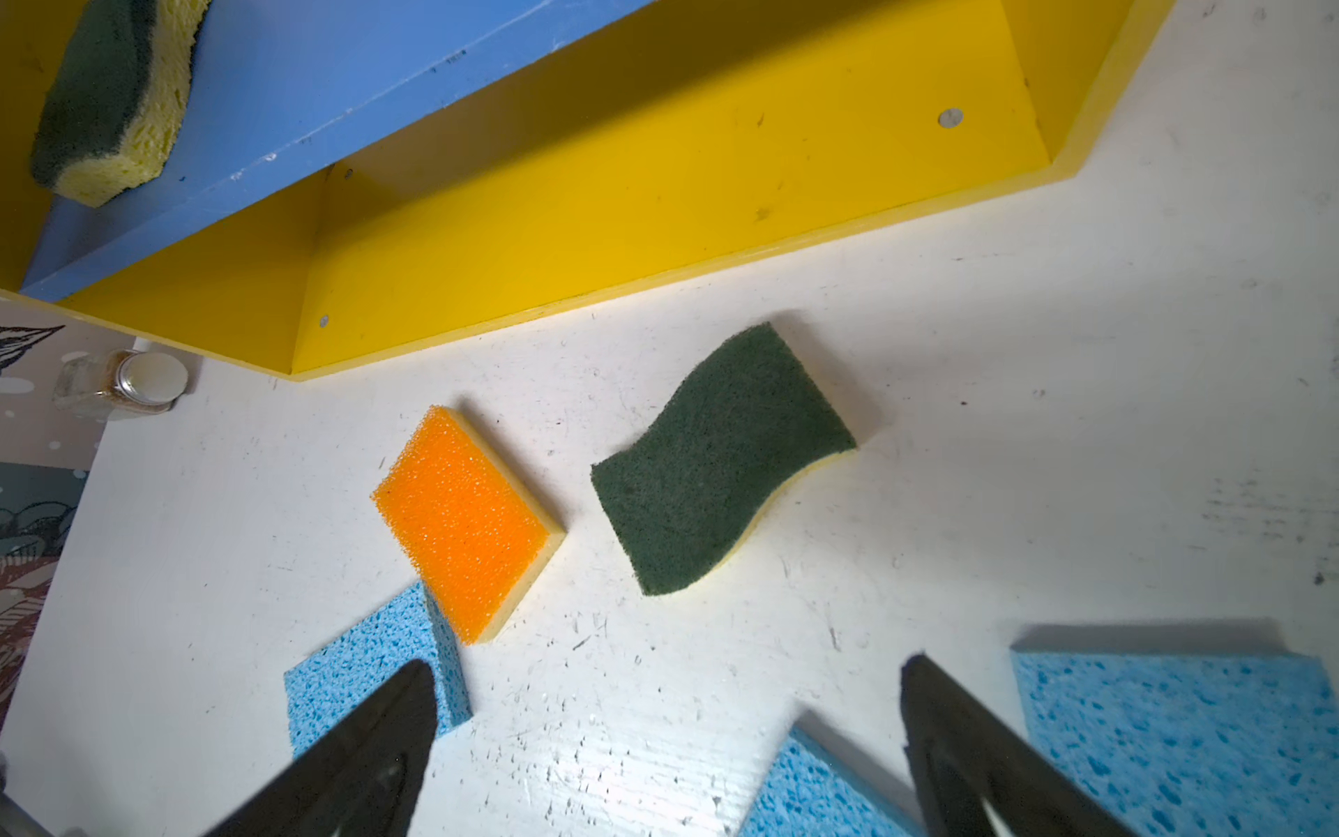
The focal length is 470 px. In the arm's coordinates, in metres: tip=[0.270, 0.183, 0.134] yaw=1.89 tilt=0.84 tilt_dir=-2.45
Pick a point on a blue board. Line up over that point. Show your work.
Blue board: pixel (314, 74)
Where the gripper would land: (772, 619)
Error right in the picture: about -0.130 m
Error up in the picture: about 0.184 m
Picture right, in the arm's axes = (cos(yaw), sin(yaw)) = (cos(1.89), sin(1.89)) = (-0.314, 0.949)
Picture up, in the arm's axes = (-sin(yaw), cos(yaw)) = (-0.949, -0.314)
Move = error right * picture right + error up * picture up = -0.130 * (-0.314, 0.949) + 0.184 * (-0.949, -0.314) = (-0.134, -0.181) m
Goal = tip + move = (0.270, 0.183) + (-0.134, -0.181) = (0.136, 0.002) m
Length of the move = sqrt((-0.134)^2 + (-0.181)^2) = 0.225 m
Lined up before the move (within 0.02 m)? 0.225 >= 0.02, so no
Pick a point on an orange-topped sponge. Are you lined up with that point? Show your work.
Orange-topped sponge: pixel (471, 527)
Where the gripper would land: (772, 619)
Error right in the picture: about -0.155 m
Error up in the picture: about 0.040 m
Picture right, in the arm's axes = (cos(yaw), sin(yaw)) = (cos(1.89), sin(1.89)) = (-0.314, 0.949)
Picture up, in the arm's axes = (-sin(yaw), cos(yaw)) = (-0.949, -0.314)
Move = error right * picture right + error up * picture up = -0.155 * (-0.314, 0.949) + 0.040 * (-0.949, -0.314) = (0.011, -0.160) m
Goal = tip + move = (0.270, 0.183) + (0.011, -0.160) = (0.281, 0.023) m
Length of the move = sqrt(0.011^2 + (-0.160)^2) = 0.160 m
Lined up (within 0.02 m)? 0.160 >= 0.02, so no
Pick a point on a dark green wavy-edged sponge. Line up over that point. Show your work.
Dark green wavy-edged sponge: pixel (746, 425)
Where the gripper would land: (772, 619)
Error right in the picture: about -0.002 m
Error up in the picture: about 0.076 m
Picture right, in the arm's axes = (cos(yaw), sin(yaw)) = (cos(1.89), sin(1.89)) = (-0.314, 0.949)
Picture up, in the arm's axes = (-sin(yaw), cos(yaw)) = (-0.949, -0.314)
Move = error right * picture right + error up * picture up = -0.002 * (-0.314, 0.949) + 0.076 * (-0.949, -0.314) = (-0.071, -0.026) m
Goal = tip + move = (0.270, 0.183) + (-0.071, -0.026) = (0.199, 0.157) m
Length of the move = sqrt((-0.071)^2 + (-0.026)^2) = 0.076 m
Lined up before the move (within 0.02 m)? 0.076 >= 0.02, so no
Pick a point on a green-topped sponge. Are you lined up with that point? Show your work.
Green-topped sponge: pixel (114, 109)
Where the gripper would land: (772, 619)
Error right in the picture: about -0.230 m
Error up in the picture: about 0.192 m
Picture right, in the arm's axes = (cos(yaw), sin(yaw)) = (cos(1.89), sin(1.89)) = (-0.314, 0.949)
Picture up, in the arm's axes = (-sin(yaw), cos(yaw)) = (-0.949, -0.314)
Move = error right * picture right + error up * picture up = -0.230 * (-0.314, 0.949) + 0.192 * (-0.949, -0.314) = (-0.110, -0.279) m
Goal = tip + move = (0.270, 0.183) + (-0.110, -0.279) = (0.160, -0.096) m
Length of the move = sqrt((-0.110)^2 + (-0.279)^2) = 0.300 m
Lined up (within 0.02 m)? 0.300 >= 0.02, so no
